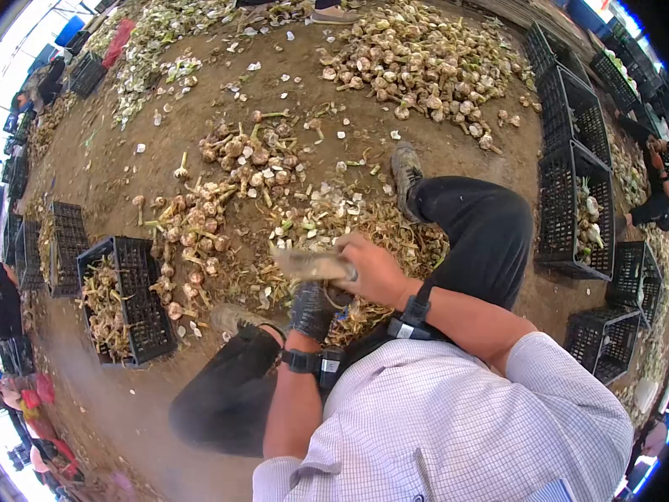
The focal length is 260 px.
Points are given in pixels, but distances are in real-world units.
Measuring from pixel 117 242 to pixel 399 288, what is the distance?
0.818m

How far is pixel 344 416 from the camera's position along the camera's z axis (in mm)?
273

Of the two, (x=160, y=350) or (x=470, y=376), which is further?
(x=160, y=350)

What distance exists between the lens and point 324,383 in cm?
38.0

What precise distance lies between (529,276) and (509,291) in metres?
0.497

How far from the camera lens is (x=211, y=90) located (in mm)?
791

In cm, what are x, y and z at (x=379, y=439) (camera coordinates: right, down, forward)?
(5.2, 20.0, 21.9)

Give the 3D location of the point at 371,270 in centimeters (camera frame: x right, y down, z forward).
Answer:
(5.5, 2.9, 38.5)

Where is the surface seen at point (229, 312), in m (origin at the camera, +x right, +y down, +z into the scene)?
(-0.311, 0.182, 0.702)

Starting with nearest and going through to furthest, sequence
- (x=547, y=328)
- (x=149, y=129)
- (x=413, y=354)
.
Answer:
(x=413, y=354) < (x=547, y=328) < (x=149, y=129)

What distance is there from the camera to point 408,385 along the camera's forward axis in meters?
0.284

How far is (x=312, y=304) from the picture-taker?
405 mm

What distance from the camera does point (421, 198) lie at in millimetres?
622

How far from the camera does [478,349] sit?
0.328 meters

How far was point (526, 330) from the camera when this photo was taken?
11.69 inches

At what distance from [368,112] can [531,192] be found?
63.1cm

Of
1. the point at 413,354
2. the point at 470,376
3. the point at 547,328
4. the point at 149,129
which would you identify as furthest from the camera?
the point at 149,129

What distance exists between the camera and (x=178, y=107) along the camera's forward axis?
794 mm

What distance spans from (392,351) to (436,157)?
0.665m

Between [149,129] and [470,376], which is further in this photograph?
[149,129]

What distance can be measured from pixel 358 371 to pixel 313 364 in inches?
2.87

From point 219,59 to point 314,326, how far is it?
3.657 ft
